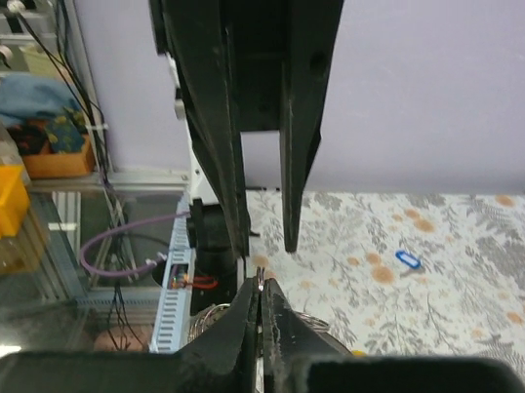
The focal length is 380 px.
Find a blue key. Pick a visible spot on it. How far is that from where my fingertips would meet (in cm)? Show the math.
Where the fingertips would meet: pixel (262, 286), depth ≈ 14.9 cm
Blue key: pixel (406, 257), depth ≈ 68.1 cm
Forward = object depth − fingertip depth = 68.1 − 14.9 = 53.2 cm
Right of the fingertips ≈ 25.5 cm
Down from the fingertips ≈ 1.6 cm
Distance = √(forward² + right² + down²) = √(53.2² + 25.5² + 1.6²) = 59.0 cm
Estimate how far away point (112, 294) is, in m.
0.589
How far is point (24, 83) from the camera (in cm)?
90.4
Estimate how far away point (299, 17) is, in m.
0.141
